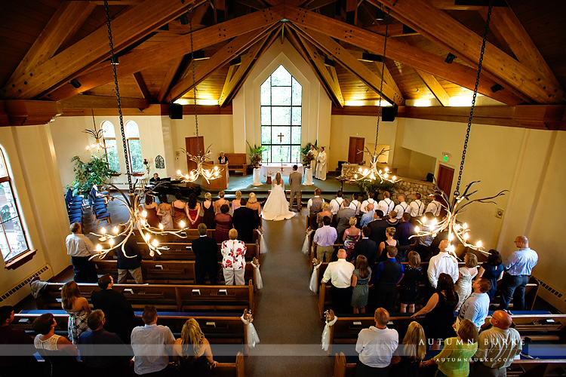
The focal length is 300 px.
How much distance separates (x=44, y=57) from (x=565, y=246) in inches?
389

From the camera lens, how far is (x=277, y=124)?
1508cm

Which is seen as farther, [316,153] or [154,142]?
[316,153]

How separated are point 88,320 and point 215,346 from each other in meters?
2.02

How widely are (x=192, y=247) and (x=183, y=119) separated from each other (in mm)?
9223

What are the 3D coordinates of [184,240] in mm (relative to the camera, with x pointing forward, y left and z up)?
(6758, 2237, -1191)

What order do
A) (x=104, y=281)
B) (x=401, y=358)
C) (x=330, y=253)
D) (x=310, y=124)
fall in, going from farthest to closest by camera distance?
(x=310, y=124) > (x=330, y=253) > (x=104, y=281) > (x=401, y=358)

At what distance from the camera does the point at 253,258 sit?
5.78 metres

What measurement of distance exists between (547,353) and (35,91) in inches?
356

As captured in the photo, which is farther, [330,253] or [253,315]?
[330,253]

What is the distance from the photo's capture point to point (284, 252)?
7.55 metres

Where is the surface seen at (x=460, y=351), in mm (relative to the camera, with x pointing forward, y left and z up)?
(2916, -1742, -1601)

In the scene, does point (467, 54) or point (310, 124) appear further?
point (310, 124)

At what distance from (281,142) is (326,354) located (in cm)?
1194

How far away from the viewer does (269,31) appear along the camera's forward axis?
413 inches

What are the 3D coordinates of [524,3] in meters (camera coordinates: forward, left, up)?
(4.62, -3.76, 2.88)

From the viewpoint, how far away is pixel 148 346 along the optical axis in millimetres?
3051

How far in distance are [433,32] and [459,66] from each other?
66.3 inches

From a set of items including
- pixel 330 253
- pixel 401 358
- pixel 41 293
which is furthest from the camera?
pixel 330 253

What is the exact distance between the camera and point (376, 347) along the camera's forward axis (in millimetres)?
3084

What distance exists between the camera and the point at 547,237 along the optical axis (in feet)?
19.0

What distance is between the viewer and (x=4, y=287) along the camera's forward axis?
5.31 m

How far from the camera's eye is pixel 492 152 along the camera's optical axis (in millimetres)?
7430
